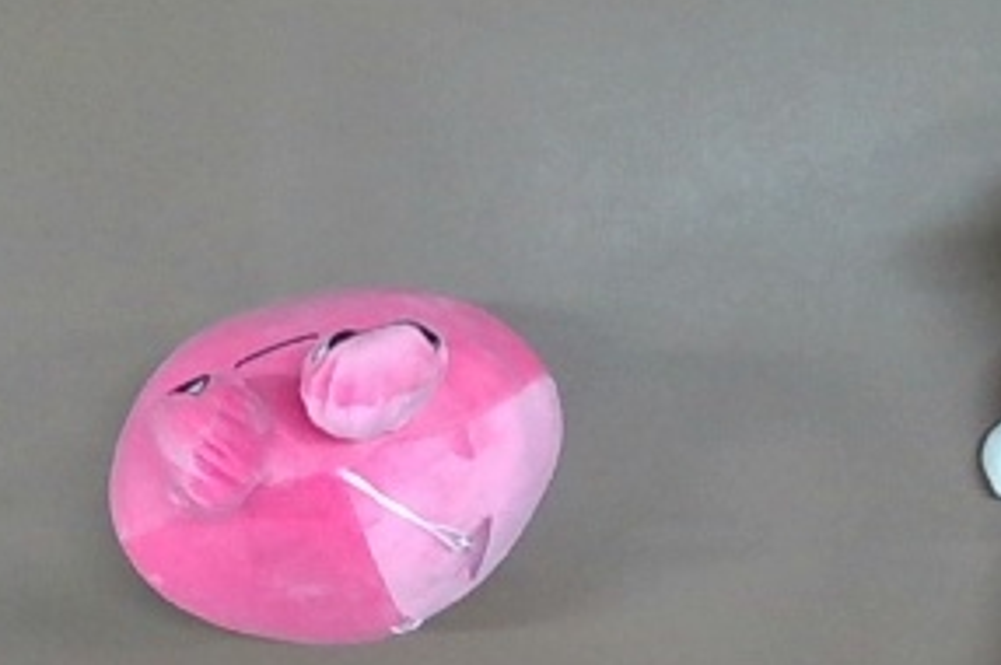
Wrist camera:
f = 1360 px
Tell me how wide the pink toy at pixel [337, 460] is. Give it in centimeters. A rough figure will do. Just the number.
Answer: 18
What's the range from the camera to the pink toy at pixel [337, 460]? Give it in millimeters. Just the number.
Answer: 498
